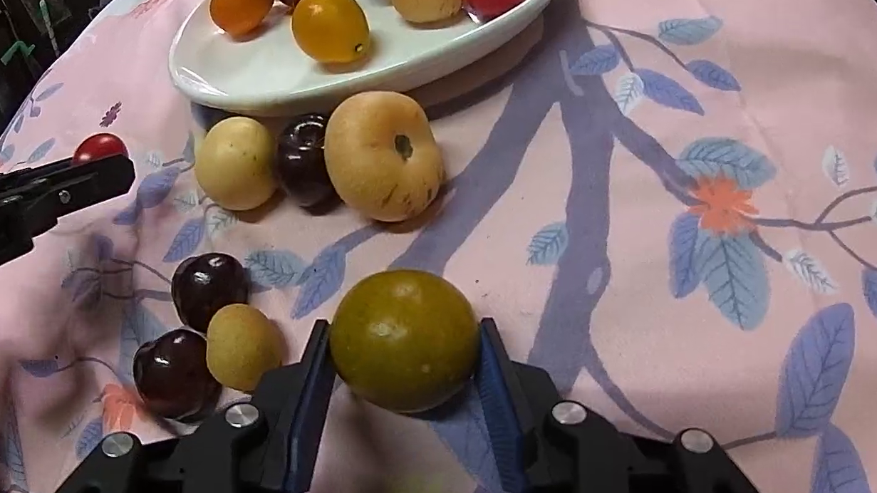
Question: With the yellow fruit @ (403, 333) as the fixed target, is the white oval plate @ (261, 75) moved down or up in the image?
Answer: Down

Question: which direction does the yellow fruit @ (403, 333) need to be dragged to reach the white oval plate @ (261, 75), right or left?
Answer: Left

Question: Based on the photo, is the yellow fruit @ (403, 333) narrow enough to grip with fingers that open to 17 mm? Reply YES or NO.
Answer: NO

